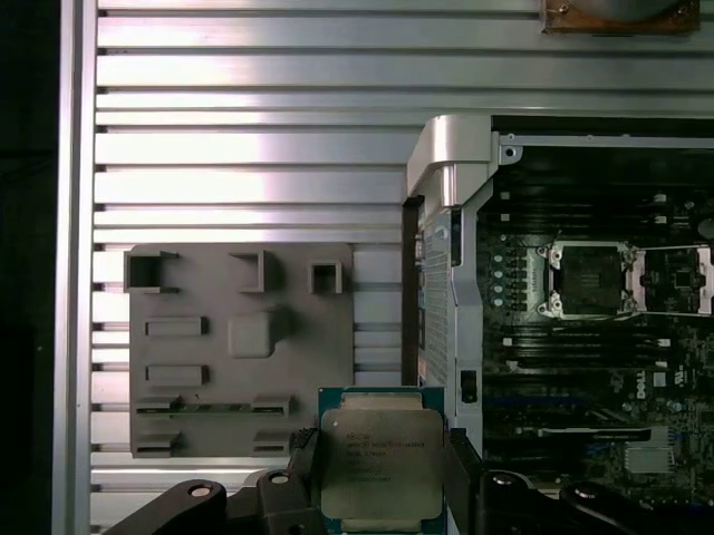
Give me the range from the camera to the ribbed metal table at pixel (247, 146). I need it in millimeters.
442

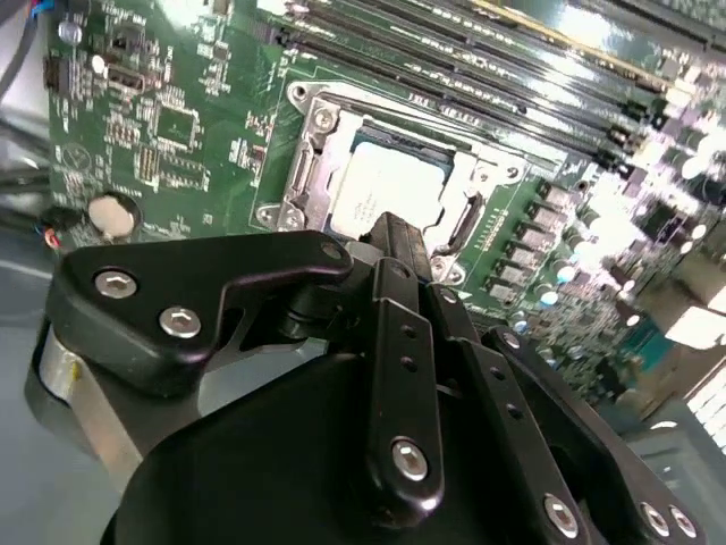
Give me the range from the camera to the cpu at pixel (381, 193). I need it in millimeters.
190

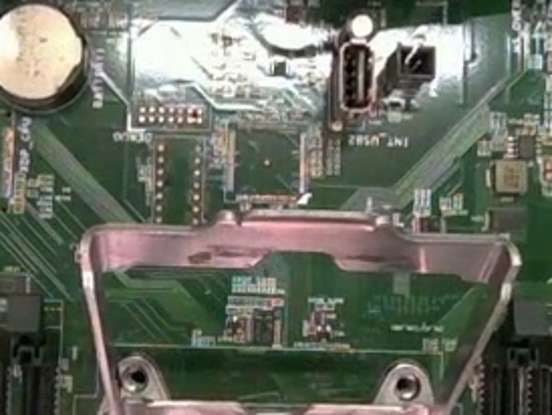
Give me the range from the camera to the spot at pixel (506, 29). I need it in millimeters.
177

